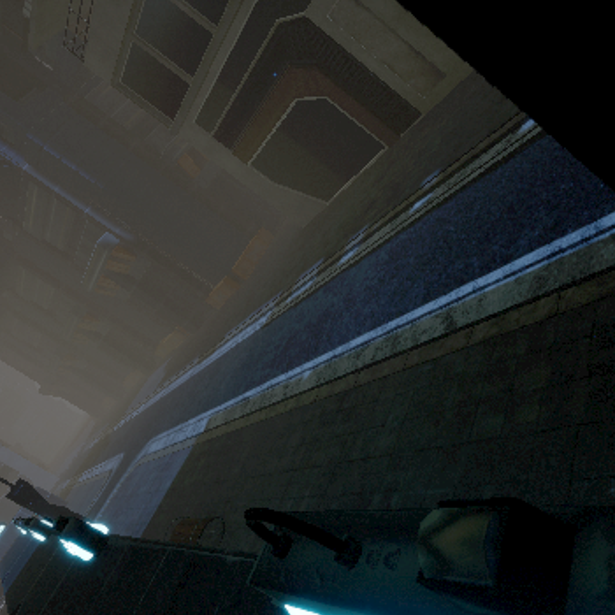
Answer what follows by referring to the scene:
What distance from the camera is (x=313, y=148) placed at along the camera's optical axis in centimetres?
1863

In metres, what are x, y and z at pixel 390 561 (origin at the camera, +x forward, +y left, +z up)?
(1.08, -0.16, -0.45)

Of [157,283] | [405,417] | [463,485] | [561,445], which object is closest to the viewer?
[561,445]

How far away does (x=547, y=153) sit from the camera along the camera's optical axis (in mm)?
7305

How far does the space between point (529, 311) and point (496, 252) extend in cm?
160

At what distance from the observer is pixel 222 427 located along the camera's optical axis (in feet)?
45.2

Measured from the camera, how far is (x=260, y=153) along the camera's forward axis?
20.0m

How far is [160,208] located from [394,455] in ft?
76.9

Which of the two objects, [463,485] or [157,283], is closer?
[463,485]

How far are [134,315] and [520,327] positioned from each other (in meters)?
35.0

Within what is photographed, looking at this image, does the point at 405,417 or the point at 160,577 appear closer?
the point at 160,577

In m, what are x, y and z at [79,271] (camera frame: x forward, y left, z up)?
(34.67, 13.57, 2.37)

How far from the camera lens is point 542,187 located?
689 centimetres

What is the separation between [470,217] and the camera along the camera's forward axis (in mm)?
8359

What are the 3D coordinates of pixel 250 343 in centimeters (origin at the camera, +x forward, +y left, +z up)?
(1730, 167, -98)

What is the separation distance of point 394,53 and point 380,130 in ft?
9.13

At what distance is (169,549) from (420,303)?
510 cm

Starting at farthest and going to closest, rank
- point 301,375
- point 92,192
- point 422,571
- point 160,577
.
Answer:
point 92,192 > point 301,375 > point 160,577 > point 422,571

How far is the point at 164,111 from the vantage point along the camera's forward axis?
20725 millimetres

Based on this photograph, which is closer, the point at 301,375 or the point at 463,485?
the point at 463,485

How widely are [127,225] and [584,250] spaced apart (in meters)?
26.1

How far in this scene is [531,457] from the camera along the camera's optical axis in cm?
449

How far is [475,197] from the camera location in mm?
8631
